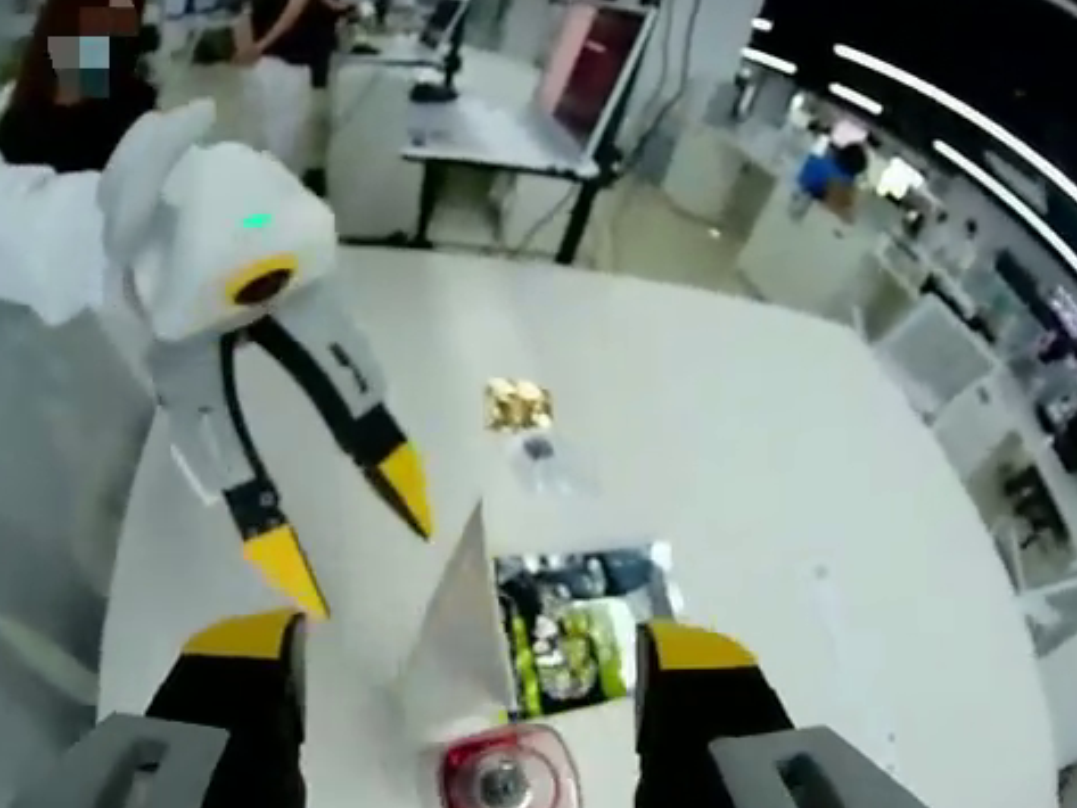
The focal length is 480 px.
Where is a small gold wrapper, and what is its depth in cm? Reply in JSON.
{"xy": [518, 406], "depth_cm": 43.6}
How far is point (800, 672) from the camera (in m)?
0.288
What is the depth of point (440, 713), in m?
0.153
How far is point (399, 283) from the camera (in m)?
0.541
